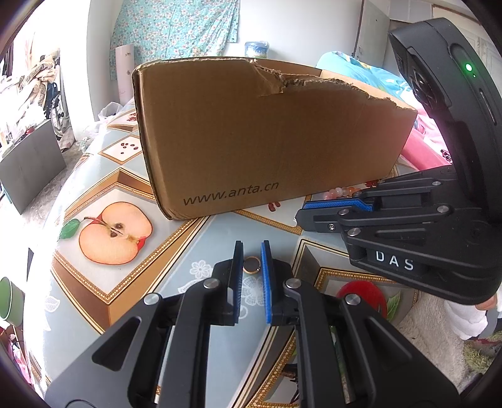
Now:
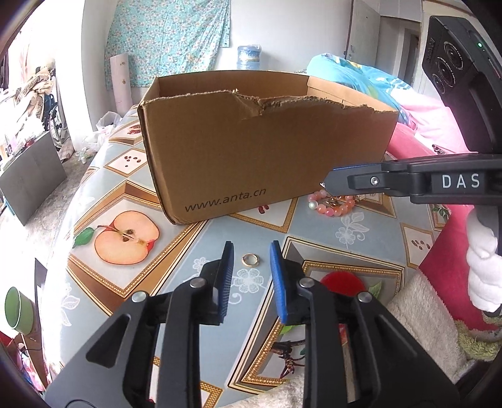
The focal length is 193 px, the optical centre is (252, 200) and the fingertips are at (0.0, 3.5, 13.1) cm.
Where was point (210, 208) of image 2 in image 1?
[214, 202]
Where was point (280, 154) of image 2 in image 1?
[298, 142]
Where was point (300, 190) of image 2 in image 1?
[315, 187]
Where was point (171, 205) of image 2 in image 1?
[167, 196]
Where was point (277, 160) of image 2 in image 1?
[294, 150]
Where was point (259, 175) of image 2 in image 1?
[272, 166]
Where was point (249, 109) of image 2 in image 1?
[268, 84]
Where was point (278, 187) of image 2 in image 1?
[292, 181]
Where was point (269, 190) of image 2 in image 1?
[282, 185]
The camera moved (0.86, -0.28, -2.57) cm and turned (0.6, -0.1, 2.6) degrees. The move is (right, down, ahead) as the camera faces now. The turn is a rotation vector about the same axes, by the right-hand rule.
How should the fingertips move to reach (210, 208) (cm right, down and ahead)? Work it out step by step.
Same point in image 1: (214, 202)
Lens distortion: small
Corrected for the turn = (214, 202) rotated by (-0.6, 0.1, -2.6) degrees = (215, 206)
Disparity in x = 215 - 210 = 5 px, too small to triangulate
Estimated depth: about 17.1 cm
Right of the camera = (x - centre x) * depth / focal length = (210 - 252) * 17.1 / 193 = -3.7 cm
Down from the camera = (y - centre y) * depth / focal length = (208 - 200) * 17.1 / 193 = 0.7 cm
Offset = (right, down, depth) - fingertips = (-3.7, 0.7, 17.1) - (0.0, 3.5, 13.1) = (-3.7, -2.8, 4.0) cm
Is that point where the fingertips would close? no
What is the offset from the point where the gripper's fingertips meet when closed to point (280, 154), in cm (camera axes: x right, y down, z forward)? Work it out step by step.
Same point in image 1: (298, 142)
Lens distortion: too large to triangulate
Estimated depth: about 16.0 cm
Right of the camera = (x - centre x) * depth / focal length = (280 - 252) * 16.0 / 193 = 2.3 cm
Down from the camera = (y - centre y) * depth / focal length = (154 - 200) * 16.0 / 193 = -3.8 cm
Offset = (right, down, depth) - fingertips = (2.3, -3.8, 16.0) - (0.0, 3.5, 13.1) = (2.3, -7.3, 2.9) cm
Is that point where the fingertips would close? no
